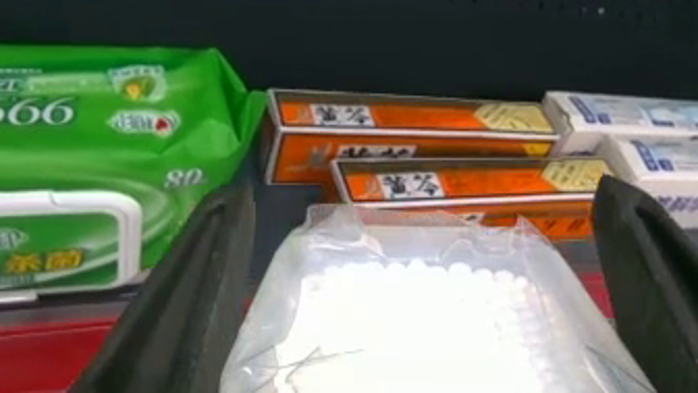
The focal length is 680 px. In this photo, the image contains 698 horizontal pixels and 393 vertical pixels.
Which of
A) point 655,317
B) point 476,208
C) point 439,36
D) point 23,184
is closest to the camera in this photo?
point 655,317

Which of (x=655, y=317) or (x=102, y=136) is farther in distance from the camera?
(x=102, y=136)

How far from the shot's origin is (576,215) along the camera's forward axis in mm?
414

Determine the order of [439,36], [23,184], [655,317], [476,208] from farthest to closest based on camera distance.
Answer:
[439,36], [476,208], [23,184], [655,317]

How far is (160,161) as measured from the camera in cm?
26.8

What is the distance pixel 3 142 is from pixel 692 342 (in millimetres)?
239

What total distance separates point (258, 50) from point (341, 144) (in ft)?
0.50

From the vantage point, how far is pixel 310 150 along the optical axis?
0.39 meters

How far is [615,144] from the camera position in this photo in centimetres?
43.2

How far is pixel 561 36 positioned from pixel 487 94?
0.467ft

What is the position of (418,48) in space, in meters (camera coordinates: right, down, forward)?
(0.057, -0.119, 0.566)

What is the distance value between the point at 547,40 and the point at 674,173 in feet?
0.79

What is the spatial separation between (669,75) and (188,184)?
1.733ft

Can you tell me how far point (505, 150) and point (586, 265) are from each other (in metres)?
0.09

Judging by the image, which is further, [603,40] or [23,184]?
[603,40]

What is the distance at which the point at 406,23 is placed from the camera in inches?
23.03

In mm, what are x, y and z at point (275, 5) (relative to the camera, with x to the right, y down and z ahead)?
(-59, -152, 558)

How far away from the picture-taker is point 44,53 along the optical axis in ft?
0.95

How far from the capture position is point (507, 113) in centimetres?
43.9

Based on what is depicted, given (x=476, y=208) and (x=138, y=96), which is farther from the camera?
(x=476, y=208)

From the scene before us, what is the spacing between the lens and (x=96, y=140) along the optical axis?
0.866ft

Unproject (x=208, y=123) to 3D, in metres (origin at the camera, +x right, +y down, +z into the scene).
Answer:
(-0.056, -0.029, 0.278)

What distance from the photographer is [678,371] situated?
93mm
